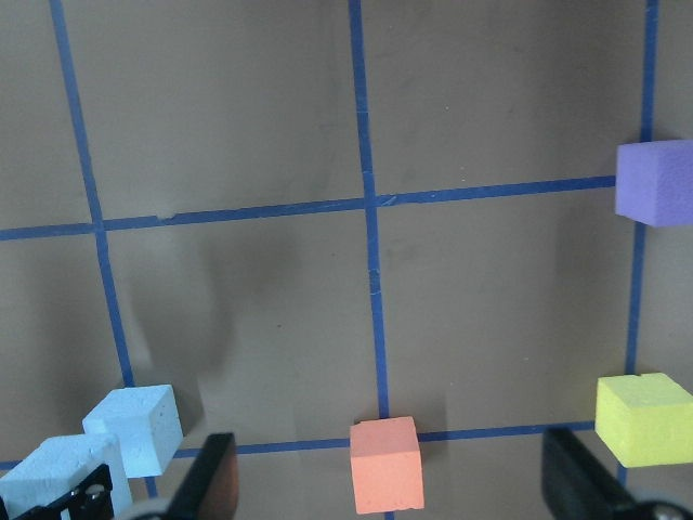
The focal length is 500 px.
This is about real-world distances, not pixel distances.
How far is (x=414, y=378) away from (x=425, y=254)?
0.124 m

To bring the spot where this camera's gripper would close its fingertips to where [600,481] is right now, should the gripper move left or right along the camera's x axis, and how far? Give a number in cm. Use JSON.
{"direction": "right", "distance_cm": 4.6}

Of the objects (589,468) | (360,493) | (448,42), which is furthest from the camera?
(360,493)

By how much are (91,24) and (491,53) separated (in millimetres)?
329

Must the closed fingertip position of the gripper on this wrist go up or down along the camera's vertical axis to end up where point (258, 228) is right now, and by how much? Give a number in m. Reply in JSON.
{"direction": "up", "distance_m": 0.086}

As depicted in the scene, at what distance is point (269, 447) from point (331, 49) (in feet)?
1.251

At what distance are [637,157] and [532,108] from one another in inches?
3.59

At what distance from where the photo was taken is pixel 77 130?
43.4 cm

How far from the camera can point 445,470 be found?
512 millimetres

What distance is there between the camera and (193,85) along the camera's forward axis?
0.423 meters

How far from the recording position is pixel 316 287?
18.34 inches

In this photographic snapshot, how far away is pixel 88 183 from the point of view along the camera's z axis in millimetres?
445

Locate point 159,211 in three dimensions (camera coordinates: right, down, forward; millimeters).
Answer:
(-169, -43, 451)

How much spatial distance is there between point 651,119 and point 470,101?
15.4 centimetres

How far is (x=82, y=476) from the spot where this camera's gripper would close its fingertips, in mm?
294

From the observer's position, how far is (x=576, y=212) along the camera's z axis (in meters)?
0.445

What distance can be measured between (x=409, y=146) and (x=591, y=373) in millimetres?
278

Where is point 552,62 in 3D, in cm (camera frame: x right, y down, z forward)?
(16.8, -16.3, 41.4)

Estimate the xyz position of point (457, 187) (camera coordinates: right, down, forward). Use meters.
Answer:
(0.095, -0.063, 0.441)

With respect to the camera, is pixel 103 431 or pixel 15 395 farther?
pixel 15 395

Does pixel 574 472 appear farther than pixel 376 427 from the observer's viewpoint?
No

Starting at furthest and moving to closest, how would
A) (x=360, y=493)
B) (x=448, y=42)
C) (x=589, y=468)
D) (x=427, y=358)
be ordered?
(x=427, y=358) → (x=360, y=493) → (x=448, y=42) → (x=589, y=468)

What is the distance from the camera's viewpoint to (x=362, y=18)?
40.8 cm

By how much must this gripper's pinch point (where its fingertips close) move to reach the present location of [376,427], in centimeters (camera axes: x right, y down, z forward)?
(1.5, 10.3, 32.5)

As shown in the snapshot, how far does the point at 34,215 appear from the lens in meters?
0.453

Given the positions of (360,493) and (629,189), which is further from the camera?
(360,493)

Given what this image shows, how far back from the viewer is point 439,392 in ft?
1.609
